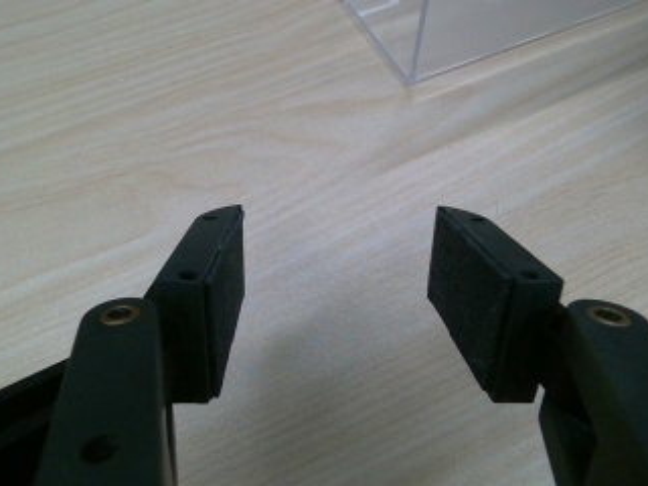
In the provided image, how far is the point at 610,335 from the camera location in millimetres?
64

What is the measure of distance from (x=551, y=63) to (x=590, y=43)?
2.1 cm

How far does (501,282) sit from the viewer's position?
2.85 inches

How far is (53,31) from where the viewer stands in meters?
0.201

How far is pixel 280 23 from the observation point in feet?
0.648

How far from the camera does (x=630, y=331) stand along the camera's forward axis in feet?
0.212

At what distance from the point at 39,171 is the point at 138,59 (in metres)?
0.065

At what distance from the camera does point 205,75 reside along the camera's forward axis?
0.184 m

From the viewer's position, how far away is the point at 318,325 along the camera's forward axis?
0.132m

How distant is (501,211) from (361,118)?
6.2 centimetres

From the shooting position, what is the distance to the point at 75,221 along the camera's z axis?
0.497ft

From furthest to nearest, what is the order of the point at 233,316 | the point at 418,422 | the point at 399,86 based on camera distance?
the point at 399,86 > the point at 418,422 > the point at 233,316

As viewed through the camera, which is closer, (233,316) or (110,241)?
(233,316)

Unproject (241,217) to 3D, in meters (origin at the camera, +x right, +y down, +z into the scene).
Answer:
(-0.020, -0.006, 0.107)

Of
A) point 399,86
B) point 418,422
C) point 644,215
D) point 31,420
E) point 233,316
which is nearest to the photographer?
point 31,420

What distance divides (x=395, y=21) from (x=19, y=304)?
0.185 meters

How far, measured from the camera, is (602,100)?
6.65 inches

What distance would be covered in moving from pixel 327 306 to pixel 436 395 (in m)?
0.040

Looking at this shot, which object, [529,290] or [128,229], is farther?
[128,229]

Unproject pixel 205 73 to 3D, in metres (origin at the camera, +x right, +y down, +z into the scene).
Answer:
(-0.050, -0.072, 0.184)

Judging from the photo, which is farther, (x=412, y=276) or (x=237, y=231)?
(x=412, y=276)

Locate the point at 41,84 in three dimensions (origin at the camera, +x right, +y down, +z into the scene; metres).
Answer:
(-0.122, -0.069, 0.185)

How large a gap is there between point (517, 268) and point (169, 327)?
0.060 meters
